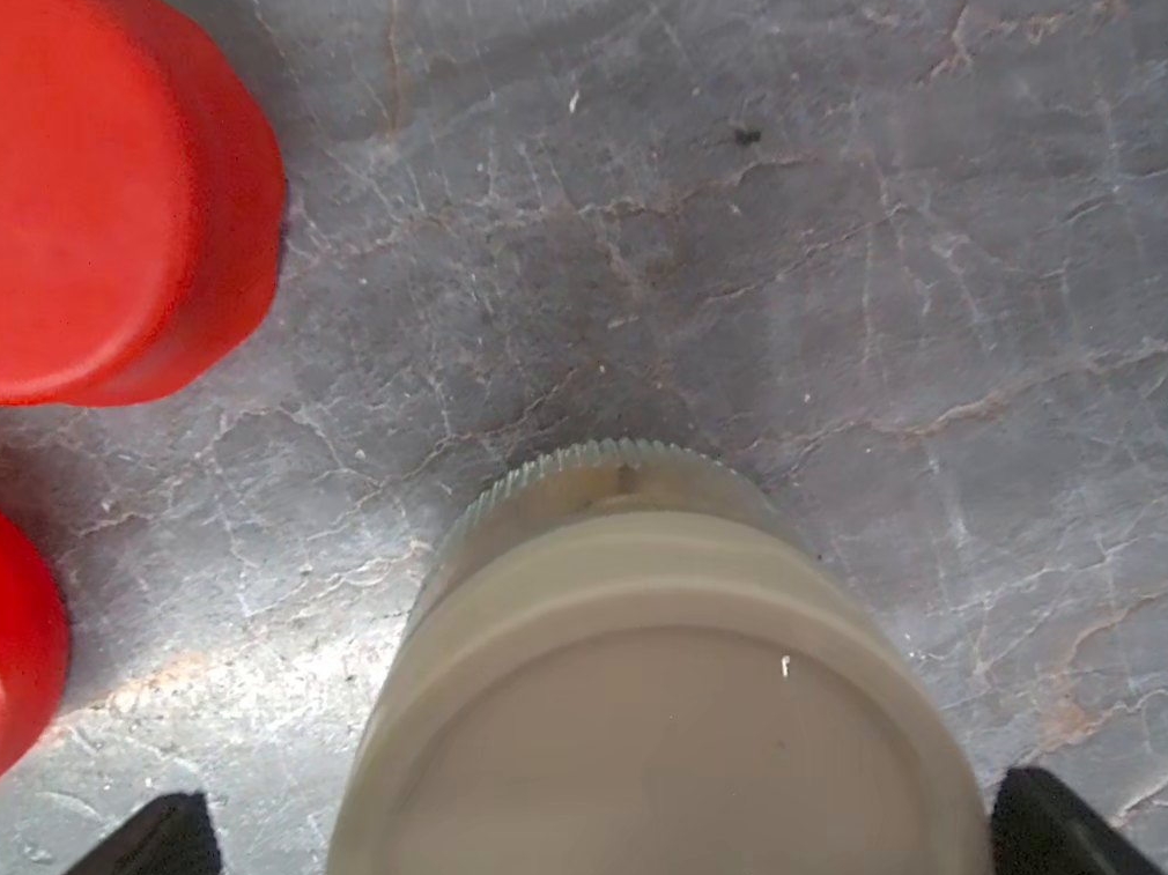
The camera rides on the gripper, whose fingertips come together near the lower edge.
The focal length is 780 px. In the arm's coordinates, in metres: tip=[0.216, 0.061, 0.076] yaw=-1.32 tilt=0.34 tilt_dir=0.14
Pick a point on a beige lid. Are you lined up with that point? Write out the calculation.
Beige lid: at (662, 855)
Where the gripper would land: (592, 855)
Offset right in the image ≈ 0.007 m
Offset up in the image ≈ 0.007 m
Image right, in the arm's axes = (cos(yaw), sin(yaw)) = (cos(-1.32), sin(-1.32)) = (0.248, -0.969)
Image up, in the arm's axes = (-sin(yaw), cos(yaw)) = (0.969, 0.248)
Move = offset right * image right + offset up * image up = 0.007 * (0.248, -0.969) + 0.007 * (0.969, 0.248) = (0.009, -0.005) m
Goal = tip + move = (0.216, 0.061) + (0.009, -0.005) = (0.225, 0.056) m
Distance to move = sqrt(0.009^2 + (-0.005)^2) = 0.010 m
Lined up (within 0.02 m)? 0.010 < 0.02, so yes
